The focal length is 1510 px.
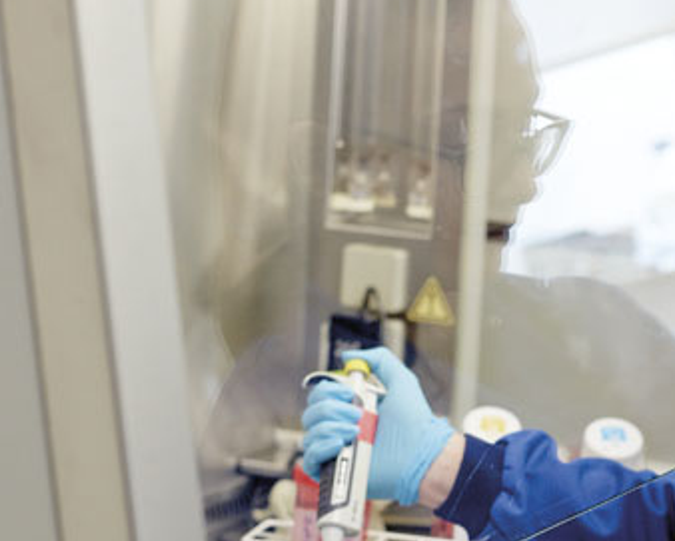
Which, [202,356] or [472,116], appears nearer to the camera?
[202,356]

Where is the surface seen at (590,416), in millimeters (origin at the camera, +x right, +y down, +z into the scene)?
(255, 147, 1505)

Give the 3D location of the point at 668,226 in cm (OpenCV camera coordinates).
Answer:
(39, -5, 178)

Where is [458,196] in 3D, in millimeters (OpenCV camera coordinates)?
(120, -73, 1489)

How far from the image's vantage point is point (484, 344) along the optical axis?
146 centimetres

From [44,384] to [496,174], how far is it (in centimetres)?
66

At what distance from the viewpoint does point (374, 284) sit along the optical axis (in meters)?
1.69

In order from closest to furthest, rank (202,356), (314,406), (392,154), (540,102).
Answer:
(202,356), (314,406), (540,102), (392,154)

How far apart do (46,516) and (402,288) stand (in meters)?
0.78

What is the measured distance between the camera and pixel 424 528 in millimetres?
1436

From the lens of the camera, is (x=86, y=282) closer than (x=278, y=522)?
Yes

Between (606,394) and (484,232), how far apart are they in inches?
9.0

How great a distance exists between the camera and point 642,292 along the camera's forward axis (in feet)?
5.56

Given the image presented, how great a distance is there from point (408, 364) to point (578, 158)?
29 cm

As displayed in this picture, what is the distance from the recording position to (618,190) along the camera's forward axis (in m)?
1.64

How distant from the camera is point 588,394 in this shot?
1529 mm

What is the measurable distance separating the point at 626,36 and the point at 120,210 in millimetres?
904

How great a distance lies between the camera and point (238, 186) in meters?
1.29

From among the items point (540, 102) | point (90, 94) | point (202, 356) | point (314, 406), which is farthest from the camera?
point (540, 102)

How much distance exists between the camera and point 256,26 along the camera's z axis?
1623 millimetres

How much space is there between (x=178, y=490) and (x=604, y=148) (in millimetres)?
840

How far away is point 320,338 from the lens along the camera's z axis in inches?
59.3

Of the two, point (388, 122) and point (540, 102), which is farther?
point (388, 122)
